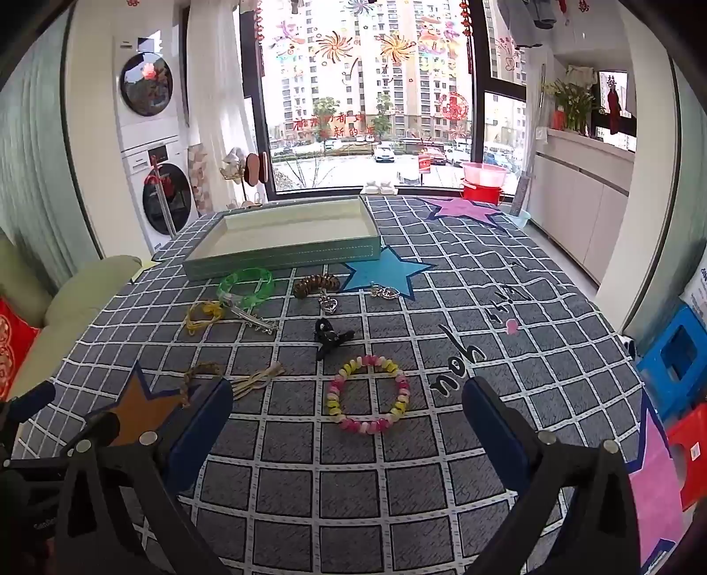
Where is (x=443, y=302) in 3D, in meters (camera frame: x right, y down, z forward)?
(0.107, 0.001, 0.287)

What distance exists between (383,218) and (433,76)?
6.431 feet

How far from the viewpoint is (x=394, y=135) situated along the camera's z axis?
1.839m

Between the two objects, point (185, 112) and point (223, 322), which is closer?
point (223, 322)

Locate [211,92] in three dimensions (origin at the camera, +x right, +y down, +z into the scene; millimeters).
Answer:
(-1041, -1619, 1438)

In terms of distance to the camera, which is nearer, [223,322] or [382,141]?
[223,322]

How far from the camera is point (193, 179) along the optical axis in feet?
5.390

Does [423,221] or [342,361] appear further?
[423,221]

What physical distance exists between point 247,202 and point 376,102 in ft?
4.154

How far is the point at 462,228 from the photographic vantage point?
449 millimetres

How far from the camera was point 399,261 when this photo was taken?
364mm

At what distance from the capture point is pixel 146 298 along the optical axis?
337 millimetres

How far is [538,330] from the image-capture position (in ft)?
0.777

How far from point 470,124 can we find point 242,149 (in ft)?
6.024

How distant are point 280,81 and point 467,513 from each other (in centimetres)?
245.1

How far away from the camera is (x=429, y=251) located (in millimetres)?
383

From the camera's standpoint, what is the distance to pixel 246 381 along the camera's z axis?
0.216m

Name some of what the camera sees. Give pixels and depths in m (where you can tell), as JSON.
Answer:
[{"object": "tray", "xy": [283, 259], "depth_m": 0.356}, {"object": "bead bracelet", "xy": [368, 395]}, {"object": "blue felt star", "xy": [387, 274], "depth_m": 0.339}]
